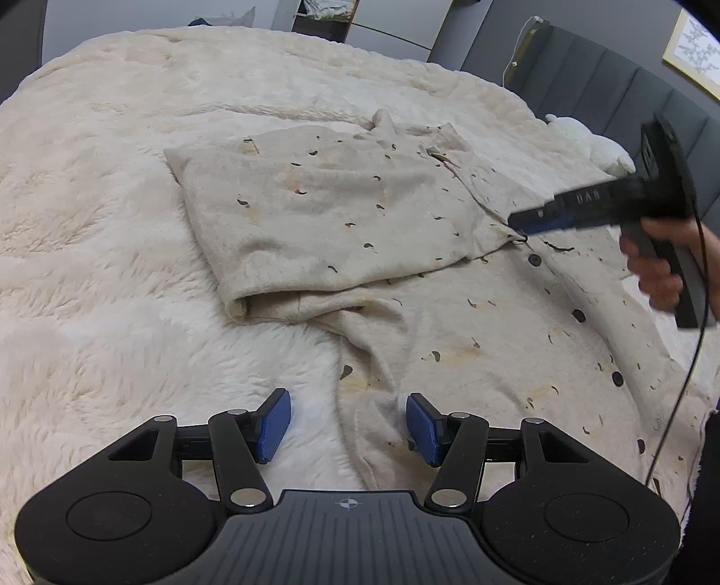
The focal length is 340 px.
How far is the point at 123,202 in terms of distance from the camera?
0.651ft

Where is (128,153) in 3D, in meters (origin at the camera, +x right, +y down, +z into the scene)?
(-0.205, -0.159, 0.239)

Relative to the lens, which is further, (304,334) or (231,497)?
(304,334)

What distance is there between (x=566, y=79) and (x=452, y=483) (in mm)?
1811

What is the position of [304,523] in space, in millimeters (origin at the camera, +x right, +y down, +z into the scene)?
(-8, 37, 54)

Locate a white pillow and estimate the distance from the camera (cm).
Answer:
(585,139), 94.4 cm

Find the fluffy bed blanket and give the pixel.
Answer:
(89,269)

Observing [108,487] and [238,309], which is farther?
[238,309]

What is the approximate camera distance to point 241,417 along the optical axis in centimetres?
10.1

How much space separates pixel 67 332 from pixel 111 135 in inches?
10.09

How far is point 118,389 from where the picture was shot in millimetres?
127

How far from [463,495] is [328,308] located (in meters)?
0.122

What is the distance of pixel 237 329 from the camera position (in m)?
0.164

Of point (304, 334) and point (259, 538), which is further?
point (304, 334)

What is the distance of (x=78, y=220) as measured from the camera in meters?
0.174

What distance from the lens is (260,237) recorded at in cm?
17.5

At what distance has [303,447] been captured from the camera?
0.136 meters

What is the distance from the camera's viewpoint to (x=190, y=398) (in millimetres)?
139

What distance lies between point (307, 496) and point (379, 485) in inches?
3.01

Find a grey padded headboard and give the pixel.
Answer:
[608,86]

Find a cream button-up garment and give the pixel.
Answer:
(342, 216)
